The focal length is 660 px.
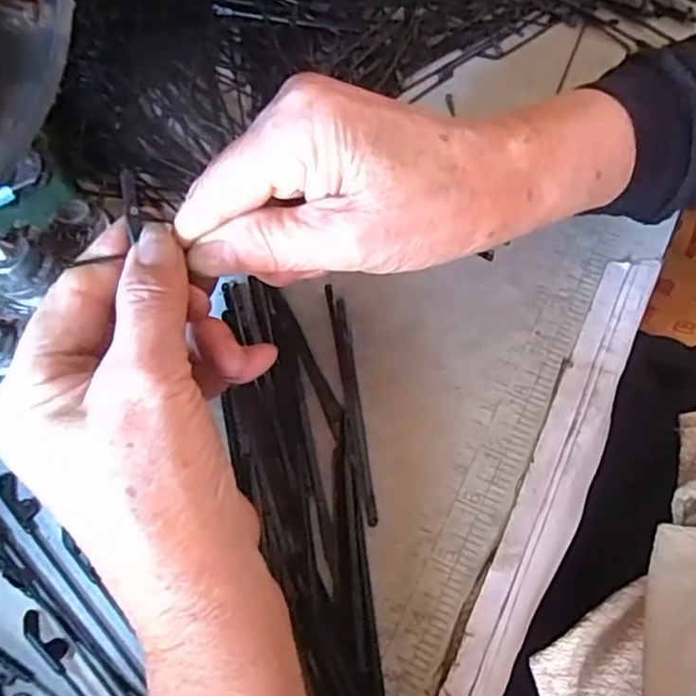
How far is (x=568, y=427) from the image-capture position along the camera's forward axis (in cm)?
26.3

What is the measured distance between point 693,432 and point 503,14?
24.7cm

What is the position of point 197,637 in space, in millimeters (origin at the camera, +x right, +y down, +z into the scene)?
(-40, 77, 173)

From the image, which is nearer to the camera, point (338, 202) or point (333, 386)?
point (338, 202)

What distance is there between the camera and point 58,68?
228 mm

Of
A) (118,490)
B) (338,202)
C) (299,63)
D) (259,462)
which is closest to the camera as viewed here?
(118,490)

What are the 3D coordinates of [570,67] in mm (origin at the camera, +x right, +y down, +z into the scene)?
(112, -140, 342)

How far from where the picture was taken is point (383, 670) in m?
0.24

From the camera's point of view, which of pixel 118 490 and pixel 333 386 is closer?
pixel 118 490

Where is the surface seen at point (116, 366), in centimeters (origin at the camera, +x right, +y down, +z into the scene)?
(-6.5, 0.6, 19.2)

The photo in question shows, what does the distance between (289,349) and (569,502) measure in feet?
0.43

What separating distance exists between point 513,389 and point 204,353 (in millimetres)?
129

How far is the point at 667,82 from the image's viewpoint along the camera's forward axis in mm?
245

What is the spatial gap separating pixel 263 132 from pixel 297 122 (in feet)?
0.04

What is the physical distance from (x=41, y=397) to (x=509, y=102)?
0.860 ft

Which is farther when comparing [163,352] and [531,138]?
[531,138]

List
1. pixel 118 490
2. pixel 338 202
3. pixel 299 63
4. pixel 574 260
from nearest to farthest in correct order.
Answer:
pixel 118 490 < pixel 338 202 < pixel 574 260 < pixel 299 63

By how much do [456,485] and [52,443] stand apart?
0.15 m

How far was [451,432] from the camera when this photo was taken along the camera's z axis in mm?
272

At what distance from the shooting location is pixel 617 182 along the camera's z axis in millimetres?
239

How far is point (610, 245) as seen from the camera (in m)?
0.30

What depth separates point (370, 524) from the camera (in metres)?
0.26

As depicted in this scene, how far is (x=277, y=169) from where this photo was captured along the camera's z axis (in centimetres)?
21.0
